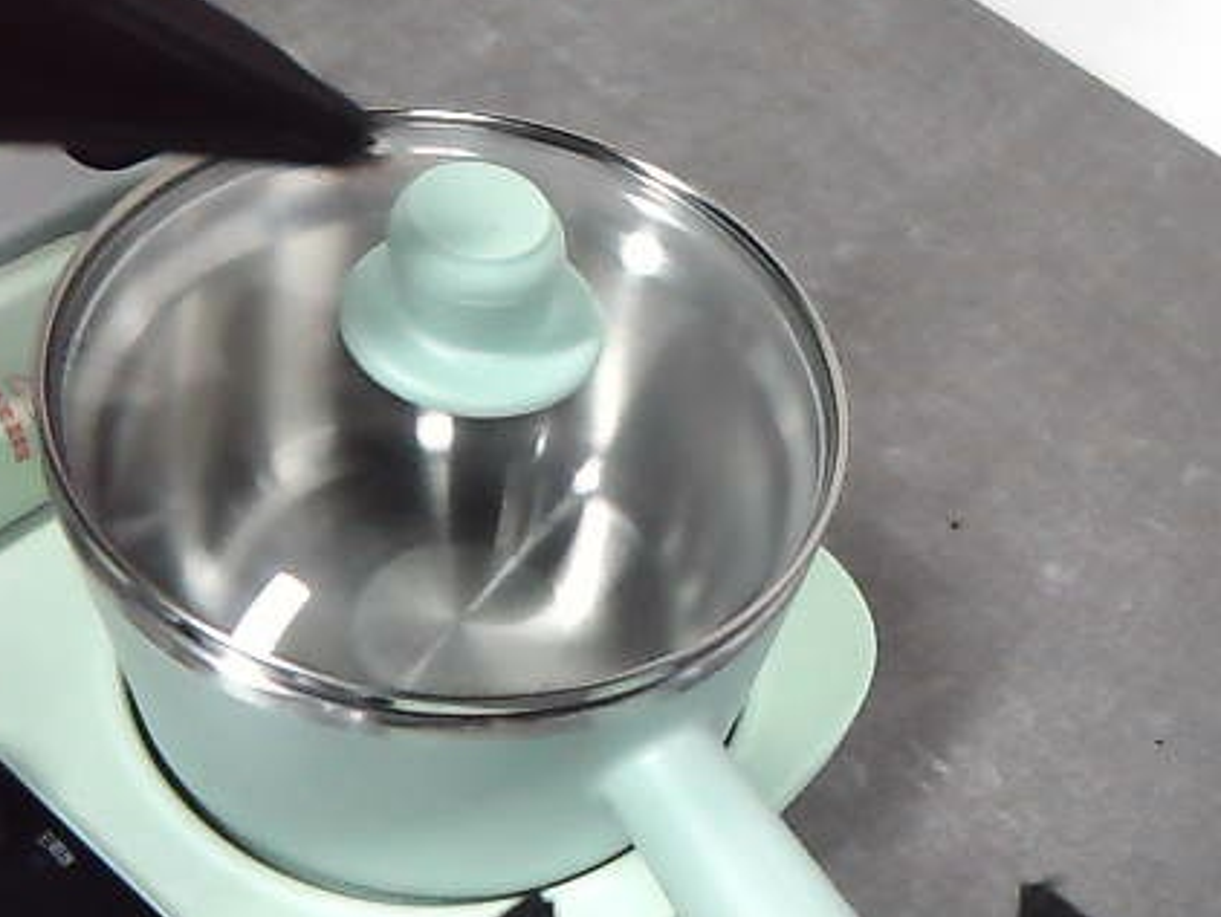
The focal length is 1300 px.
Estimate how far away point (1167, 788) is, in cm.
43.1
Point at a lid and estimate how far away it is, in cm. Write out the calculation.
Location: (230, 553)
Edges: (41, 416), (843, 416)
Span in pixels = 843 - 41 = 802 px
Real span ≈ 15.4 cm
Distance from the camera = focal length * real span / span in pixels = 1300 * 15.4 / 802 = 25.0 cm
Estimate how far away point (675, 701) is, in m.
0.25
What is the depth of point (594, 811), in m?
0.27
